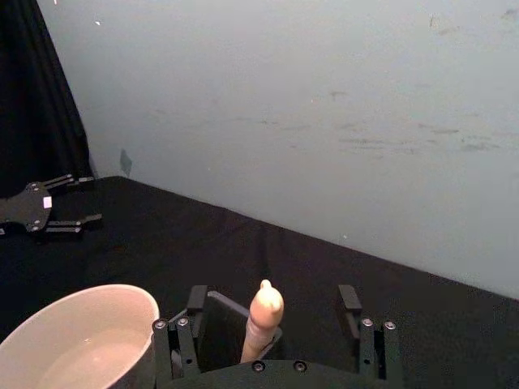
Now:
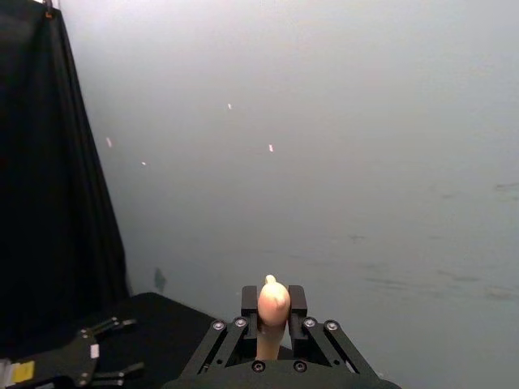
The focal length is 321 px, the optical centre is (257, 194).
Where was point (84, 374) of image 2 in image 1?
[37, 221]
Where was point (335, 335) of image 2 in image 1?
on the gripper
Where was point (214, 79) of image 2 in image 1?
out of view
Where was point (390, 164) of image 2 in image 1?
out of view
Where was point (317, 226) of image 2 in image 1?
[294, 84]
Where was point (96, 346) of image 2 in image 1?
[48, 198]
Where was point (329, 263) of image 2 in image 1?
[304, 126]
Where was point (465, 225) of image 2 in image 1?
[456, 68]
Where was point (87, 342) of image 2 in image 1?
[39, 194]
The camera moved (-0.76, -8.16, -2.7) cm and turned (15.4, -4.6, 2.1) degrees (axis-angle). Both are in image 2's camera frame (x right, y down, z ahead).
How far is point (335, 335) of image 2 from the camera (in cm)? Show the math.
Same point in image 1: it moves with the camera, so can't triangulate
Depth ~ 12.8 cm
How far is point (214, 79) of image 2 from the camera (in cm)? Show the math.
Same point in image 1: out of view, so can't triangulate
Depth ~ 57.5 cm
